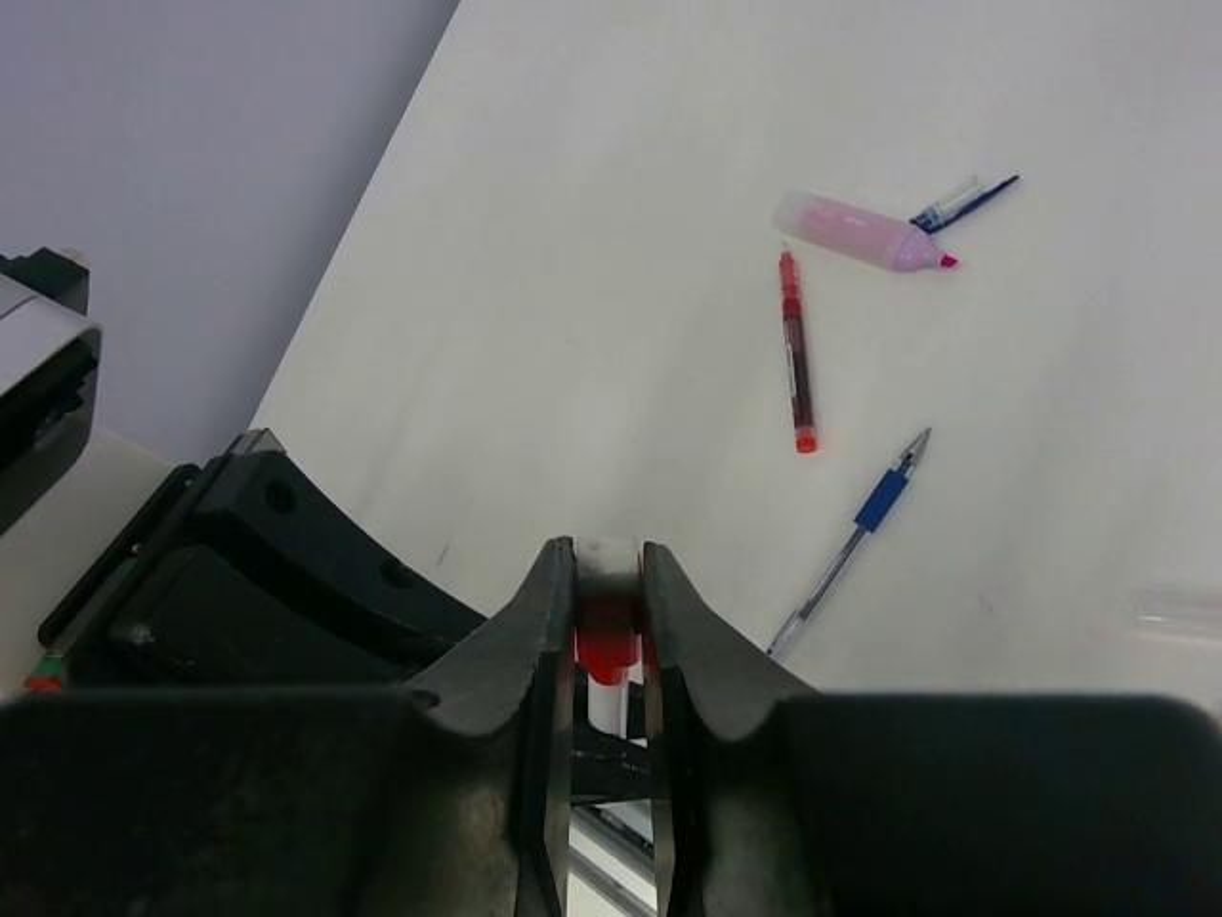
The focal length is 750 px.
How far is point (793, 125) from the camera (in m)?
0.44
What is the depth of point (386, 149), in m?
0.67
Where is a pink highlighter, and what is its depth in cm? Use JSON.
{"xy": [888, 243], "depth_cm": 36.9}
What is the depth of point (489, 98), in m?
0.61
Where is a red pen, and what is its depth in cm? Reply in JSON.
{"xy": [791, 291], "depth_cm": 39.5}
